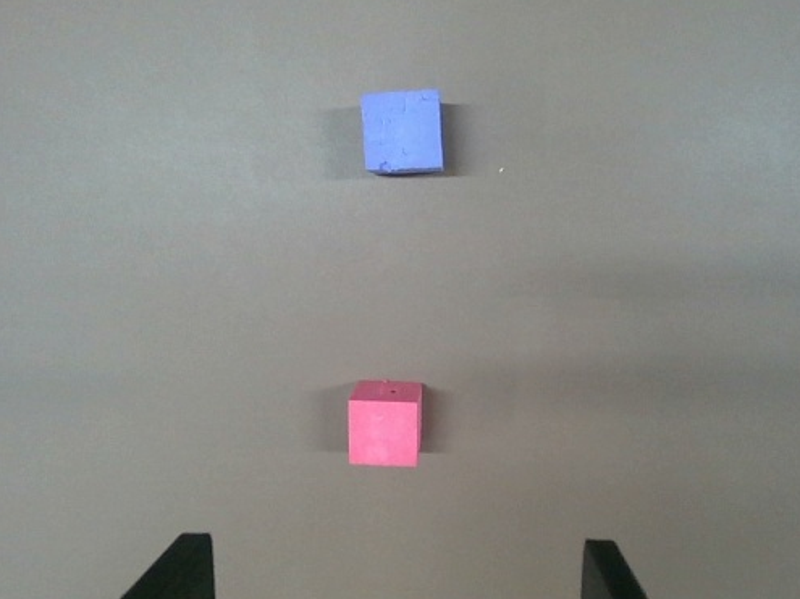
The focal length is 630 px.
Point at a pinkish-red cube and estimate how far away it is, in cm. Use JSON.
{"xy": [385, 423], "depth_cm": 54.1}
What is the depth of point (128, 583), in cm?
64.6
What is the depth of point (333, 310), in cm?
58.0
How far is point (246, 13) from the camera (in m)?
0.529
